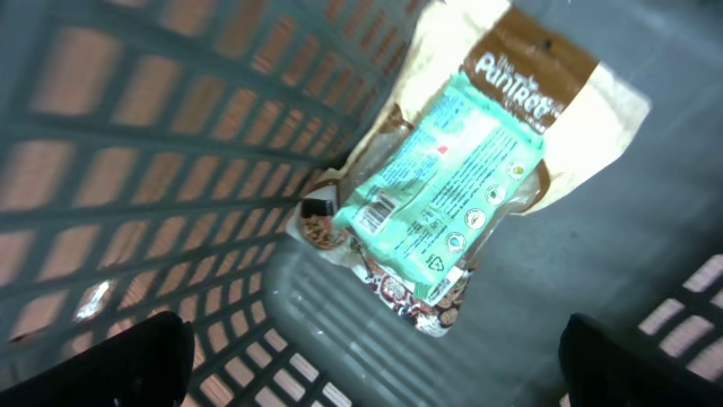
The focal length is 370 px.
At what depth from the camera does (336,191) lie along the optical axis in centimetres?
27.8

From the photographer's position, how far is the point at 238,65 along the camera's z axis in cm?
15.1

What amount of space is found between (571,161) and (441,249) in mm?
102

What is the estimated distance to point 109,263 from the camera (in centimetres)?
16.4

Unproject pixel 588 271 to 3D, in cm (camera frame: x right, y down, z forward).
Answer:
(15.7, 4.7, 25.3)

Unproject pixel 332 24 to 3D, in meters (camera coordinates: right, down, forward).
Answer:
(-0.015, -0.089, 0.182)

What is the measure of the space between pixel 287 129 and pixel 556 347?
0.791ft

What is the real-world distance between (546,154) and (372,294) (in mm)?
167

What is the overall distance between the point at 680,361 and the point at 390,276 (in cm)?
17.1

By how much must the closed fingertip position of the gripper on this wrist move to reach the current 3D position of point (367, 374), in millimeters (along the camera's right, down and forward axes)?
(5, 110, 213)

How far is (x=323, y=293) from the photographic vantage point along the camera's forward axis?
0.314 metres

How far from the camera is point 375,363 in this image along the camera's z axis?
30.6 cm

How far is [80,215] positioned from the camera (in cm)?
13.6

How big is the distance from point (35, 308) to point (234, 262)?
0.124 metres

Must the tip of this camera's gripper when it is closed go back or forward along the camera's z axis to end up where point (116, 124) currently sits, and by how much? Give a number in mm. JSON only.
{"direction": "forward", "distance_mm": 29}

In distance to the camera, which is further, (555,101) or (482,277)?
(482,277)

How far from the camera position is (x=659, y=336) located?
8.38 inches

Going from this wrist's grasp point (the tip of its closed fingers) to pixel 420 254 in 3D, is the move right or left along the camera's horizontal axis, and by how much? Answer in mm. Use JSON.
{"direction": "right", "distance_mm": 37}

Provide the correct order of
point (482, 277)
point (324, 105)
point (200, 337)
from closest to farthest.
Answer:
point (324, 105)
point (200, 337)
point (482, 277)

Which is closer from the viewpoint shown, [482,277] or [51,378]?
[51,378]

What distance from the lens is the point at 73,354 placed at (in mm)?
182

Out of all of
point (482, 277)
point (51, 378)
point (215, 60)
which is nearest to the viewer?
point (51, 378)

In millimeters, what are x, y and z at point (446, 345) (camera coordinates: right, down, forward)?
(66, 111, 287)

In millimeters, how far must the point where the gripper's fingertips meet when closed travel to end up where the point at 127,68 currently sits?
108

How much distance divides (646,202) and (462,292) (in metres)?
0.134

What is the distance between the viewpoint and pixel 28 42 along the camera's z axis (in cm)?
9.1
